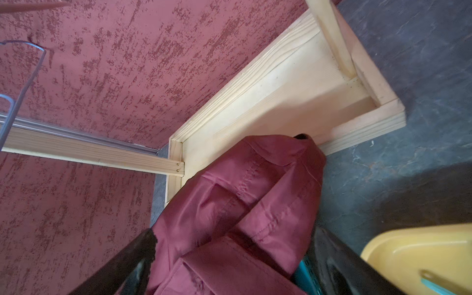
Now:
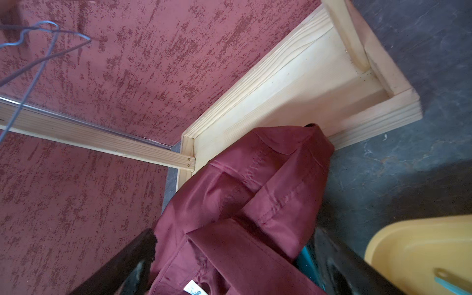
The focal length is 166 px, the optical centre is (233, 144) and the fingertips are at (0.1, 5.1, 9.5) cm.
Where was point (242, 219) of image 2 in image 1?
[237, 235]
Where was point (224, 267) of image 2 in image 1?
[222, 291]
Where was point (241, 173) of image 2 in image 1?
[234, 185]
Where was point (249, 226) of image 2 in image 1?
[245, 241]
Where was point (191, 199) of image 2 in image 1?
[183, 213]
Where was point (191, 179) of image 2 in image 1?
[182, 191]
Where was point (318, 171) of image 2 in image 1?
[313, 186]
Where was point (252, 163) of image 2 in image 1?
[245, 175]
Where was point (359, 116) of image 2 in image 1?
[348, 125]
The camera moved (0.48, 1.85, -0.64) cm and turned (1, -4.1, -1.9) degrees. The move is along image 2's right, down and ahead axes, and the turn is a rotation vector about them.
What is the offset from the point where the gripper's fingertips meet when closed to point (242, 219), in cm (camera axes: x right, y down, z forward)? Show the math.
Same point in image 1: (237, 235)
Lens distortion: small
Without the rotation = (237, 235) rotated by (-1, 4.1, 1.9) degrees = (246, 239)
Disparity in y = 239 - 219 = 20 px
Pixels from centre = 239 - 144 = 95 px
Depth = (focal length * move down - pixels from centre * move ahead) / disparity = (166 * 1.85 - 95 * (-0.64)) / 20 = (307.1 - (-60.8)) / 20 = 367.9 / 20 = 18.4 cm
Right of the camera: about 1.0 cm
Down from the camera: about 7.8 cm
From the fingertips = (right, down, depth) - fingertips = (1.0, 7.8, 18.4) - (0.1, 5.1, 9.5) = (0.9, 2.7, 8.9) cm
Is that point where the fingertips would close? no
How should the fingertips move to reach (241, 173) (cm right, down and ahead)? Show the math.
Same point in image 1: (234, 185)
Lens distortion: small
Without the rotation = (234, 185) rotated by (-1, 4.1, 1.9) degrees = (245, 188)
Disparity in y = 188 - 173 = 15 px
Pixels from centre = 188 - 144 = 44 px
Depth = (focal length * move down - pixels from centre * move ahead) / disparity = (166 * 1.85 - 44 * (-0.64)) / 15 = (307.1 - (-28.16)) / 15 = 335.26 / 15 = 22.4 cm
Right of the camera: about 1.1 cm
Down from the camera: about 3.6 cm
From the fingertips = (right, down, depth) - fingertips = (1.1, 3.6, 22.4) - (0.1, 5.1, 9.5) = (1.0, -1.5, 12.9) cm
Is that point where the fingertips would close? no
